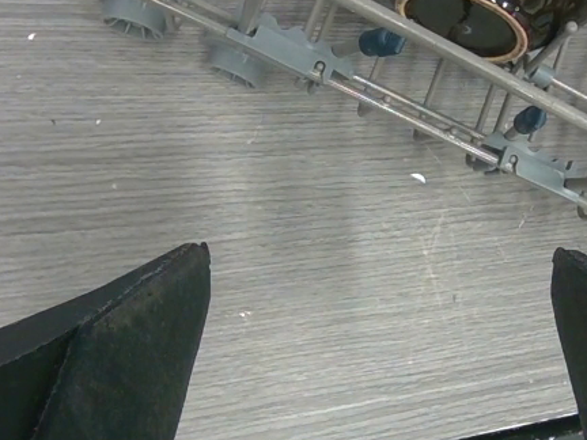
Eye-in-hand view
### Tell me how far into the scene the surface at (340, 378) sits, measured from the camera.
I'd estimate 306 mm.

### Tell me how far into the scene the surface at (184, 264) sits, measured from the camera.
I'd estimate 139 mm.

### Tell me how far into the scene the surface at (234, 6) sits, measured from the camera.
I'd estimate 289 mm.

### Tell me how far into the scene the surface at (10, 185) sits, measured from the camera.
I'd estimate 278 mm.

### Tell me how far into the scene the surface at (196, 196) sits, measured from the camera.
I'd estimate 291 mm.

### Tell me how far into the scene the surface at (120, 93) sits, measured from the camera.
I'd estimate 283 mm.

### What's the camera depth reading for the surface at (180, 344)?
It's 137 mm away.

